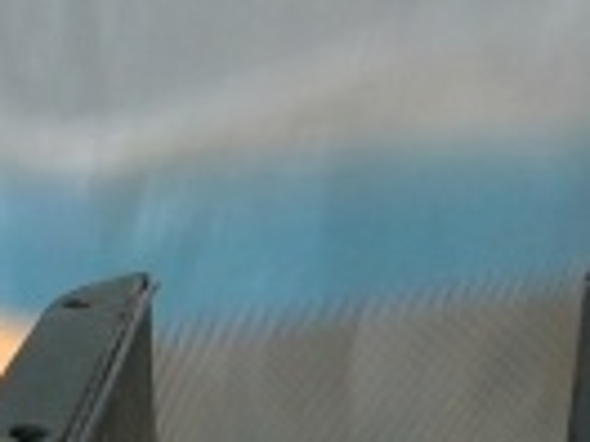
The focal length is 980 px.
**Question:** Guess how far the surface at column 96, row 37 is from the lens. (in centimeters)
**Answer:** 17

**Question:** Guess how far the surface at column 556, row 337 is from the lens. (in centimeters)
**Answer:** 25

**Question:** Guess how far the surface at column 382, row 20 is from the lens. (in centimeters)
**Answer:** 15

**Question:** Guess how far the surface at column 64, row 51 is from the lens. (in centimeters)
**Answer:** 17

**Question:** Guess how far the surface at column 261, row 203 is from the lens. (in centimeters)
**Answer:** 17

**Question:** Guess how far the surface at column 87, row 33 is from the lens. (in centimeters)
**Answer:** 17

